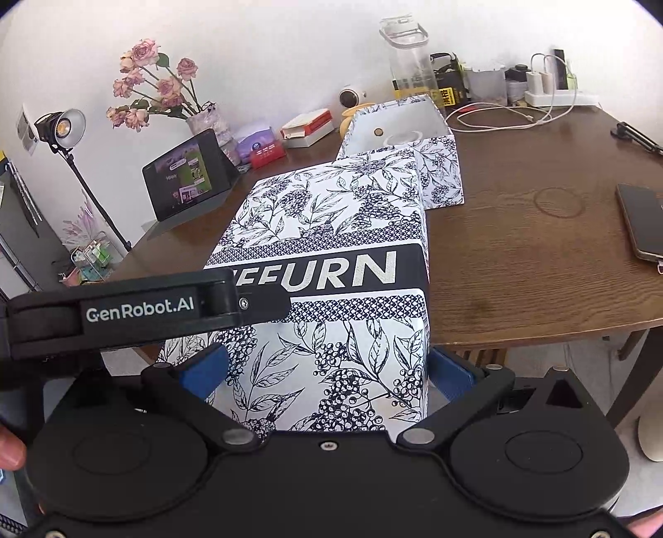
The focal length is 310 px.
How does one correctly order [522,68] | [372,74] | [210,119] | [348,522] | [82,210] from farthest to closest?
[82,210] → [210,119] → [372,74] → [522,68] → [348,522]

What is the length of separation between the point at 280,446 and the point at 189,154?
2.959 ft

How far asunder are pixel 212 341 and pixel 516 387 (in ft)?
0.44

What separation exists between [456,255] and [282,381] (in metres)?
0.27

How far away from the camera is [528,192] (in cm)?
35.3

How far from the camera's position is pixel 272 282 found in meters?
0.17

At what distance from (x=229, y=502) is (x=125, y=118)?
3.411 feet

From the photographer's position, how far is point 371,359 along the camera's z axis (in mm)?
121

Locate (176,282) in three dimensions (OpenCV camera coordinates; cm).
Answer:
(-4.1, 0.3, 7.7)

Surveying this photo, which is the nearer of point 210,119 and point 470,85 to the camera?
point 470,85

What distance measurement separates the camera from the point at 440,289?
30.0 cm

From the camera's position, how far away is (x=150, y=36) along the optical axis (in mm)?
763

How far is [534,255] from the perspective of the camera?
279mm

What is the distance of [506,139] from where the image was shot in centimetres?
48.6

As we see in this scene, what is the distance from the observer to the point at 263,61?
80.0 cm

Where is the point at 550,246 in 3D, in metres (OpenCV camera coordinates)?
(0.249, -0.029, 0.277)

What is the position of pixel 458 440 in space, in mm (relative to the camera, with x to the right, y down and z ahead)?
(27, 34, 52)

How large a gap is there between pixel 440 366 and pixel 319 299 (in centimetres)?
6.3

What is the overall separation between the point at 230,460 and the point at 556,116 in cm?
82.5

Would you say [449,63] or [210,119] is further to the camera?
[210,119]

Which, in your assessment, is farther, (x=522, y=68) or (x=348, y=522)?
(x=522, y=68)

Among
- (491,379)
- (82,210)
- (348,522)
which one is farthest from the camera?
(82,210)

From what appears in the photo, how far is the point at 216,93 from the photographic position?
35.76 inches
